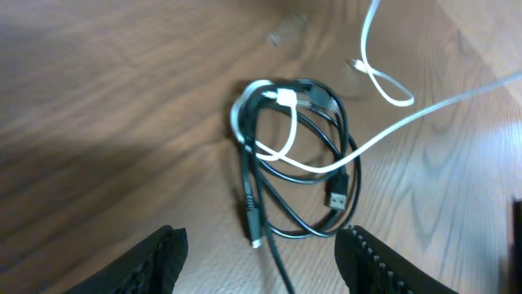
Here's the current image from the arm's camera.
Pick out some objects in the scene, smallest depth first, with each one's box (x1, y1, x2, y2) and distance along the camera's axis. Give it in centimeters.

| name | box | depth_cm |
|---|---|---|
| white usb cable | [230, 0, 522, 174] | 20.8 |
| black usb cable | [239, 79, 361, 293] | 23.4 |

